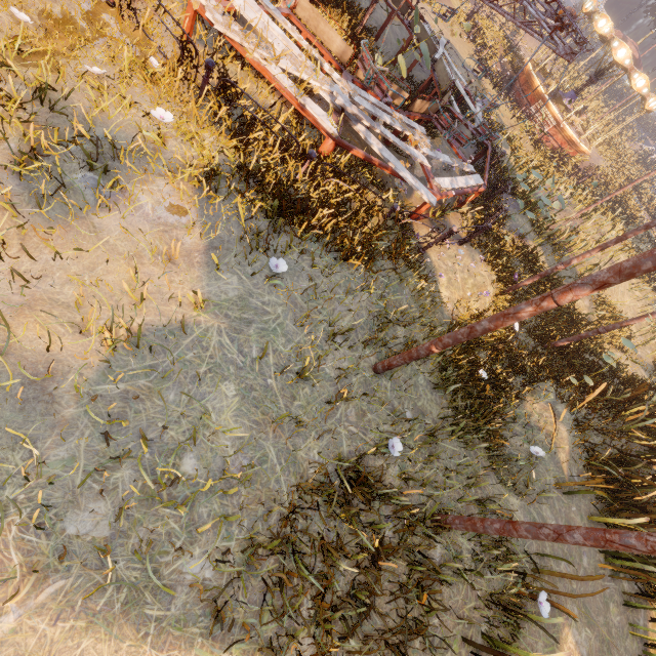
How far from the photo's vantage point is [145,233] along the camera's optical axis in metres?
3.98

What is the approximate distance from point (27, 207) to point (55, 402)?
85.9 inches

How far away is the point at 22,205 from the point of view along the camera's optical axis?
350cm

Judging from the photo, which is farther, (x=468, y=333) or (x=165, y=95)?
(x=165, y=95)

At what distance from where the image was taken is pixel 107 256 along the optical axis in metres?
3.69

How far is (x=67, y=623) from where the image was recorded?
7.85 ft

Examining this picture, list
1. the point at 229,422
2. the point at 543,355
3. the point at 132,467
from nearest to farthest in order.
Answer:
1. the point at 132,467
2. the point at 229,422
3. the point at 543,355

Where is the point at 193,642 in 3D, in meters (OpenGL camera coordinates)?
(-1.10, -2.56, -2.67)

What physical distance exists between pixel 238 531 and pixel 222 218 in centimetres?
386

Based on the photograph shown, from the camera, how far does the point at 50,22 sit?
462 centimetres

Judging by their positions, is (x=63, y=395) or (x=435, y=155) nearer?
(x=63, y=395)

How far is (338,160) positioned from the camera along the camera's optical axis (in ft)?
23.4

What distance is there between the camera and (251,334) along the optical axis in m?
4.07

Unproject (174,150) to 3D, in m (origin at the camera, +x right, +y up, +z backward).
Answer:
(-2.23, 2.59, -4.77)

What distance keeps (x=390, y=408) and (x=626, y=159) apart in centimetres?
4372

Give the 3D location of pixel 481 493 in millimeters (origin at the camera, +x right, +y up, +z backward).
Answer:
(2340, -2527, -5008)

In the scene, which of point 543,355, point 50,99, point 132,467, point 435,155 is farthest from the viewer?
point 543,355

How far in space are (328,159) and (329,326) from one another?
4.00m

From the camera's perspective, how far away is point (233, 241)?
4.59 metres

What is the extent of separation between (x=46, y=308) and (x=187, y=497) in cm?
232

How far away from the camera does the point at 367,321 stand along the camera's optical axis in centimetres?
524

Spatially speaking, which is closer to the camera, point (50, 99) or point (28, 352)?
point (28, 352)

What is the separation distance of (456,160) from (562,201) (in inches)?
169
